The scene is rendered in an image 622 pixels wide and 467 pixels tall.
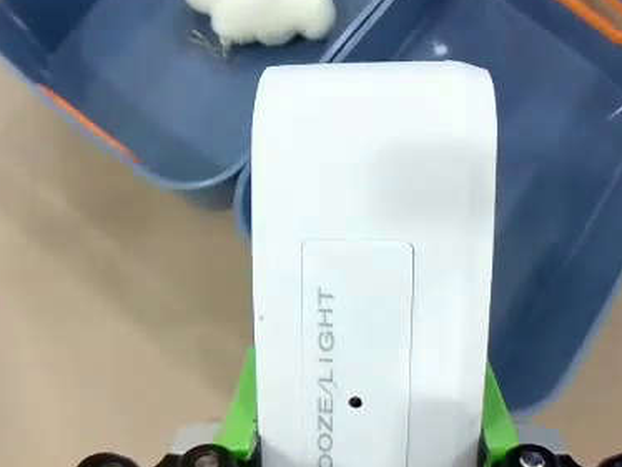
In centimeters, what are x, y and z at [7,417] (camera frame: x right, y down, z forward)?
(-21.2, 12.8, 37.1)

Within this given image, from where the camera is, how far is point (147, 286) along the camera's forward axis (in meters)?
0.39

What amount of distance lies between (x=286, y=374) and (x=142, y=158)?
307 millimetres

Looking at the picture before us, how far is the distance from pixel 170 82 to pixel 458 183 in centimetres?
33.2

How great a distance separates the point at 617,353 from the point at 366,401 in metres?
0.34

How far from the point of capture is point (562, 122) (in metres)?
0.40

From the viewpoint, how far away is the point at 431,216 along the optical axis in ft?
0.35

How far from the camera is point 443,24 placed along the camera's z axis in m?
0.41

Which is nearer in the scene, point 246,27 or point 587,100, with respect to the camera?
point 246,27

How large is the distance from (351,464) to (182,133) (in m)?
0.32

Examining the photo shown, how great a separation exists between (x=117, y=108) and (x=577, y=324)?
1.060 ft

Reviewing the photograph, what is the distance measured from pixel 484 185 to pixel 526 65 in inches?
13.56

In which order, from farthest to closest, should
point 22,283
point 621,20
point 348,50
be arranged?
point 22,283, point 621,20, point 348,50

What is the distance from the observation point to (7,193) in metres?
0.40

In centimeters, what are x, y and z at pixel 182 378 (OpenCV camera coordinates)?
(-8.4, 9.3, 37.8)

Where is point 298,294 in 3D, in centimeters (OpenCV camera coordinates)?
(-0.2, 1.1, 11.1)

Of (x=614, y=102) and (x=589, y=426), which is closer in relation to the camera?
(x=589, y=426)

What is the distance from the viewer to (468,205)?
10.6 centimetres

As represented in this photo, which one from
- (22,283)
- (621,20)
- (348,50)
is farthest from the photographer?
(22,283)

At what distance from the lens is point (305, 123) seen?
0.350 ft

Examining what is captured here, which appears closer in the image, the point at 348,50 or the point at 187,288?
the point at 348,50

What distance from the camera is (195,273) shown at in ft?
1.28

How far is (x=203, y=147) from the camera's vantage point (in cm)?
39.2
